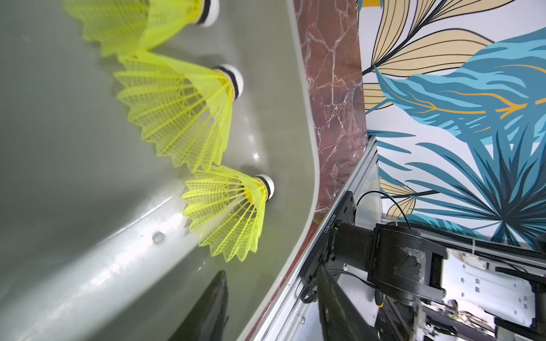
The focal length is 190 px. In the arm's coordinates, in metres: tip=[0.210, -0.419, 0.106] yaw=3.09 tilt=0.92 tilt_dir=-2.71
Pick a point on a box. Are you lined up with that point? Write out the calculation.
Box: at (73, 177)
Spot straight below the gripper: (190, 231)
Error right in the image ≈ -0.060 m
Error up in the image ≈ 0.046 m
Image right, in the arm's axes = (cos(yaw), sin(yaw)) = (cos(3.09), sin(3.09)) = (-0.999, 0.052)
Image up, in the arm's axes = (-sin(yaw), cos(yaw)) = (-0.052, -0.999)
Move = error right · image right + error up · image up = -0.060 · (-0.999, 0.052) + 0.046 · (-0.052, -0.999) = (0.058, -0.049) m
Target = tip + move = (0.210, -0.419) + (0.058, -0.049) = (0.268, -0.468) m
Distance to move = √(0.058² + (-0.049)²) = 0.076 m
Lined up (within 0.02 m)? 0.076 ≥ 0.02, so no
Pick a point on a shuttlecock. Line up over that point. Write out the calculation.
Shuttlecock: at (230, 212)
Spot straight below the gripper: (190, 231)
Error right in the image ≈ 0.035 m
Error up in the image ≈ 0.008 m
Image right, in the arm's axes = (cos(yaw), sin(yaw)) = (cos(3.09), sin(3.09)) = (-0.999, 0.052)
Image up, in the arm's axes = (-sin(yaw), cos(yaw)) = (-0.052, -0.999)
Move = error right · image right + error up · image up = 0.035 · (-0.999, 0.052) + 0.008 · (-0.052, -0.999) = (-0.035, -0.006) m
Target = tip + move = (0.210, -0.419) + (-0.035, -0.006) = (0.175, -0.425) m
Distance to move = √((-0.035)² + (-0.006)²) = 0.036 m
Lined up before moving (within 0.02 m)? 0.036 ≥ 0.02, so no
